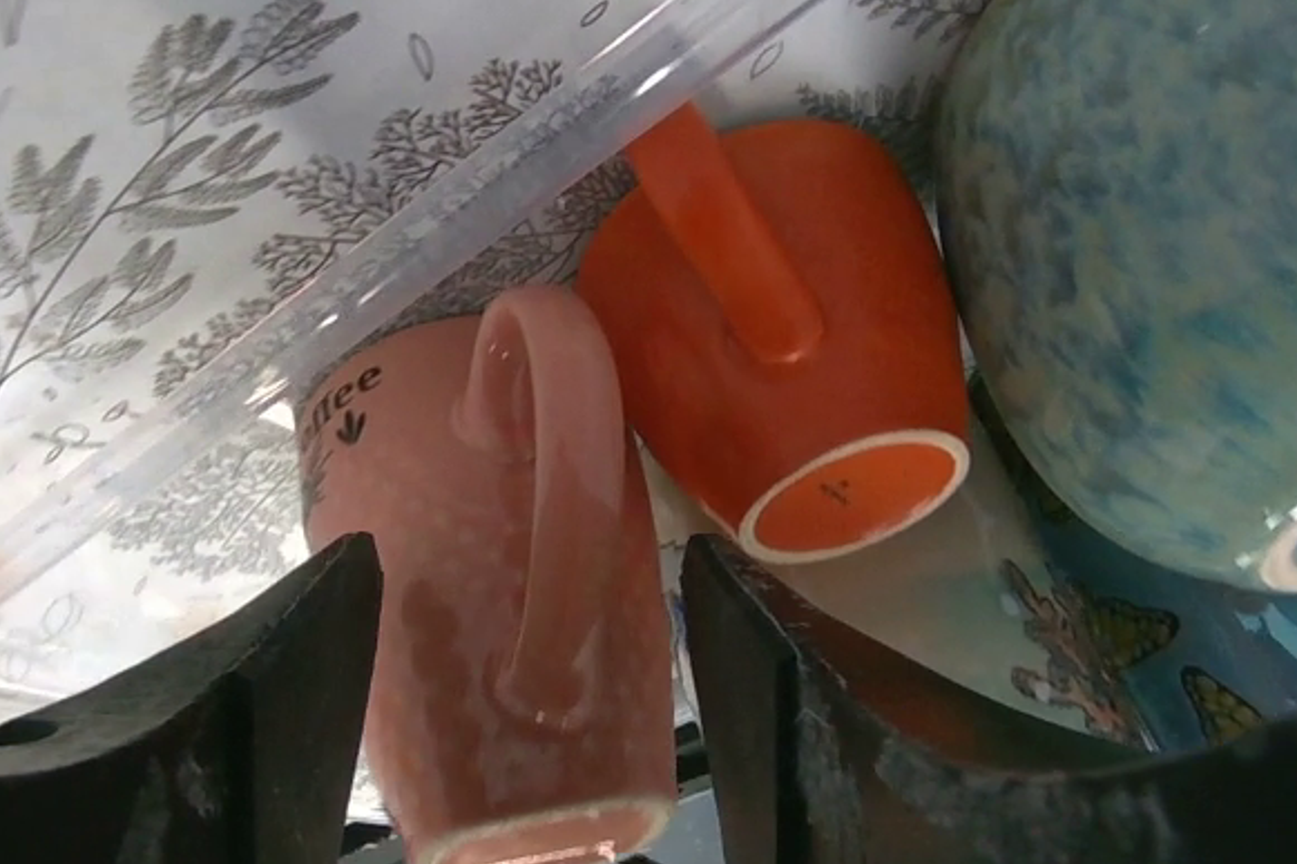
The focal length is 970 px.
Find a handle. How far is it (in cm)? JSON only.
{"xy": [719, 233], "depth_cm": 13.7}
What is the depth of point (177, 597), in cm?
24.1
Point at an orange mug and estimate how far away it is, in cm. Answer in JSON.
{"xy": [766, 295], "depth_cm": 13.9}
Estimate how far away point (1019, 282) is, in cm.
13.5
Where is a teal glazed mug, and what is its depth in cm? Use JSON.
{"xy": [1206, 128], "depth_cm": 10.9}
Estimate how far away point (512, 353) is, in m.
0.154
